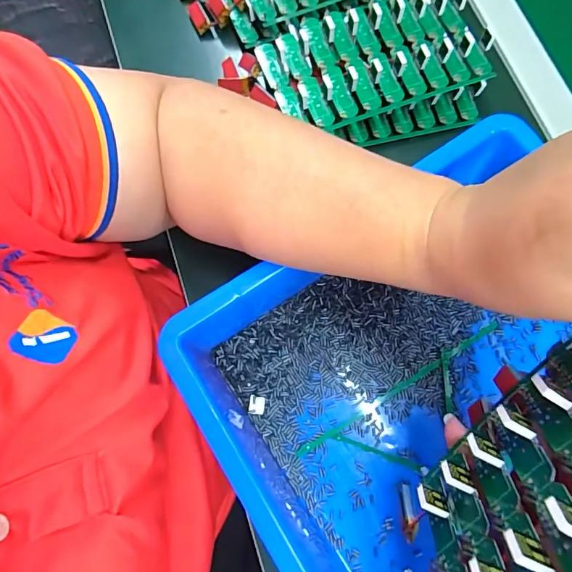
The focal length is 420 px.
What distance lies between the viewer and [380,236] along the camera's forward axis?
0.650 ft

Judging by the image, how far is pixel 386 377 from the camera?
0.31 meters

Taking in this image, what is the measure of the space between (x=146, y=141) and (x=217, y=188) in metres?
0.06

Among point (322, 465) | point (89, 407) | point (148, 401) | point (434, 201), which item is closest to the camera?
point (434, 201)

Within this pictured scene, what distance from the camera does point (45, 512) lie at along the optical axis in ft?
0.66

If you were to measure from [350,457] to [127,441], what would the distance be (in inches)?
6.20

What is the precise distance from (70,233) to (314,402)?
19.8cm

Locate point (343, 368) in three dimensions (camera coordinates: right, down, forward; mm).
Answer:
(45, 64, 318)

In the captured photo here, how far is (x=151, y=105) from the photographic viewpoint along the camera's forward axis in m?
0.26

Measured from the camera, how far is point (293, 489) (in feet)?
0.97

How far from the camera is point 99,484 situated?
0.21m

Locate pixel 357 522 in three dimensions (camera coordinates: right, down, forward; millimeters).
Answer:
(51, 168, 291)

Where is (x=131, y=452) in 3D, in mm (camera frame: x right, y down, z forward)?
(-82, 89, 227)

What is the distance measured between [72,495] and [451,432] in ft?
0.66

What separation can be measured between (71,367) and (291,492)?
0.591 feet

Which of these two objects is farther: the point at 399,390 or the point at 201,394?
the point at 399,390

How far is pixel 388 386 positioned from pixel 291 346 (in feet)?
0.26

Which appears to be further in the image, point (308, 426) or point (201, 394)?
point (308, 426)

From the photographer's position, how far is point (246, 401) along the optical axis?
12.28 inches

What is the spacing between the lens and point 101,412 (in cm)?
21.8

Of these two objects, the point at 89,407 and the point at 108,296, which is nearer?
the point at 89,407

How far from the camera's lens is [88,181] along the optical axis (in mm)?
226

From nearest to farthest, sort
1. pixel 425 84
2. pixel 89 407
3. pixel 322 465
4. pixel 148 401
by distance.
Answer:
1. pixel 89 407
2. pixel 148 401
3. pixel 322 465
4. pixel 425 84
